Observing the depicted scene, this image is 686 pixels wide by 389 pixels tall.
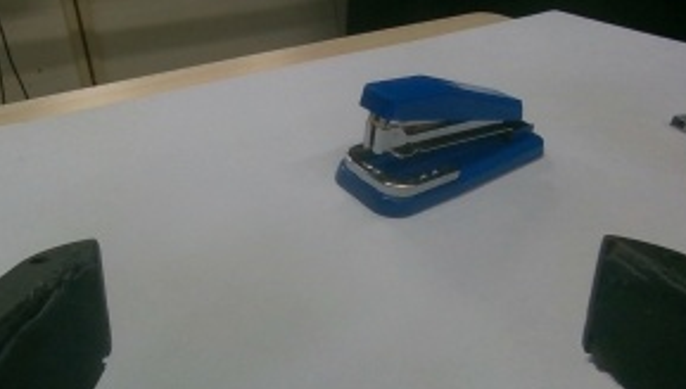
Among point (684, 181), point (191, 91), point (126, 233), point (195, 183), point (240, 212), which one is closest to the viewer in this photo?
point (126, 233)

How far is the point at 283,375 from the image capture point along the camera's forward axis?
18.7cm

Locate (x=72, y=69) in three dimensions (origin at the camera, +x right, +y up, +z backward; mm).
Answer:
(-733, 338, -1348)

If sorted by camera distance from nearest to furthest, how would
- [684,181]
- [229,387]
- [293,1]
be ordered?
[229,387], [684,181], [293,1]

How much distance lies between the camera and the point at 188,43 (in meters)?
1.541

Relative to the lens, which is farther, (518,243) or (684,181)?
(684,181)

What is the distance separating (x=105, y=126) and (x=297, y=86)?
0.504 ft

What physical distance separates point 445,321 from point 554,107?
25.4 cm

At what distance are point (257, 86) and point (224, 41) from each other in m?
1.293

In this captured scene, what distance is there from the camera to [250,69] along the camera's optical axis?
0.513 meters

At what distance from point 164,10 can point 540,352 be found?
1.497 metres

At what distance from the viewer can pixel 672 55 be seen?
20.67 inches

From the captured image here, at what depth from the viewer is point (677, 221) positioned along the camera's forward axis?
11.39 inches

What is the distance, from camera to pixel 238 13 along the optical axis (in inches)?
63.11

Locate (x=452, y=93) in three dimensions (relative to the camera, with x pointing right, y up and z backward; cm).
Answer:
(5.7, 5.3, -28.2)

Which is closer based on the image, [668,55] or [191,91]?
[191,91]

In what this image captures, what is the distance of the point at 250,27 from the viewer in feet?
5.419

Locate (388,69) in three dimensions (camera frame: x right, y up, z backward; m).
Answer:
(0.038, 0.108, -0.461)

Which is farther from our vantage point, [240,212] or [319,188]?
[319,188]

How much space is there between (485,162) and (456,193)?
32 millimetres

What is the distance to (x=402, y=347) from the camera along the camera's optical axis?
8.00 inches

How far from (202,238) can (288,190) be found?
61 mm

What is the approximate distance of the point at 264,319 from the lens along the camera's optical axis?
0.210 metres
